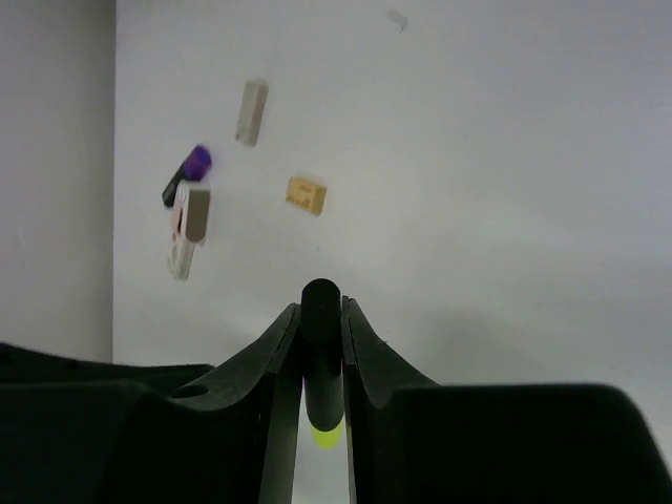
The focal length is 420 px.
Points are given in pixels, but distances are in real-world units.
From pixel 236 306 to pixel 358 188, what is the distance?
0.197m

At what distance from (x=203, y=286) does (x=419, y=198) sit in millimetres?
295

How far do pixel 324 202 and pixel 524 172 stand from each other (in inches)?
6.05

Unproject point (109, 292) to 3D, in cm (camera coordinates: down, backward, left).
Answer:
(6.4, -70.9, 39.3)

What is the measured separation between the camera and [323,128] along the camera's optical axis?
32.7cm

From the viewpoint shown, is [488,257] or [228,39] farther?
[228,39]

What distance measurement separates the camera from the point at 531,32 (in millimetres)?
219

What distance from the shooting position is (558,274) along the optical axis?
21.9 centimetres

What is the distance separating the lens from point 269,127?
372 mm

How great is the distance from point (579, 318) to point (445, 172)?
11.2 cm

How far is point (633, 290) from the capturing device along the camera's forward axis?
0.644ft

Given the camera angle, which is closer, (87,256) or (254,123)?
(254,123)

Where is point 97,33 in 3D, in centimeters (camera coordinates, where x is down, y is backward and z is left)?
(-34.1, -63.0, 37.0)

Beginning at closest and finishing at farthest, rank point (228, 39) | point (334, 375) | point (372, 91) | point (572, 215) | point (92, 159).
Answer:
1. point (334, 375)
2. point (572, 215)
3. point (372, 91)
4. point (228, 39)
5. point (92, 159)

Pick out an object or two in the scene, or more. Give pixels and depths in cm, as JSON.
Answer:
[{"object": "tan eraser", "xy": [306, 194], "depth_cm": 32.8}, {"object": "purple marker", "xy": [189, 168], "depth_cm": 44.1}]

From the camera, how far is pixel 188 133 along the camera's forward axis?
1.544ft

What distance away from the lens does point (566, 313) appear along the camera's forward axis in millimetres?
218

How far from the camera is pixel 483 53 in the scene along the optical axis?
0.237m
